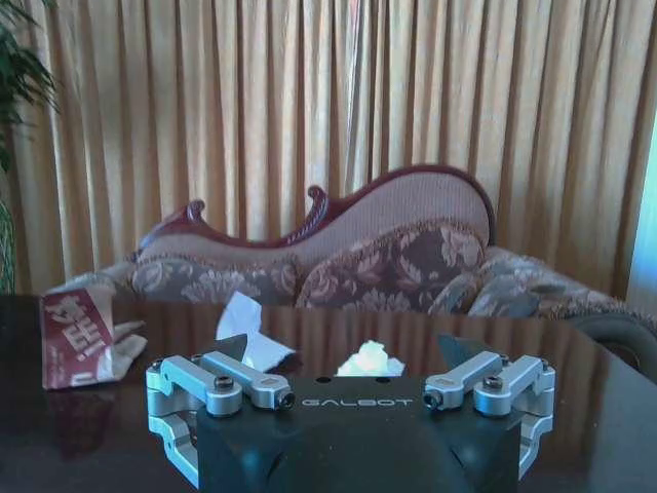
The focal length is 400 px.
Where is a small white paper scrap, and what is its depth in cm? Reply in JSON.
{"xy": [242, 313], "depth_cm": 52.3}
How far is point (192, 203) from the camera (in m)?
1.895
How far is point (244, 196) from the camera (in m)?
2.409
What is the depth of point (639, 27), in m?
2.123
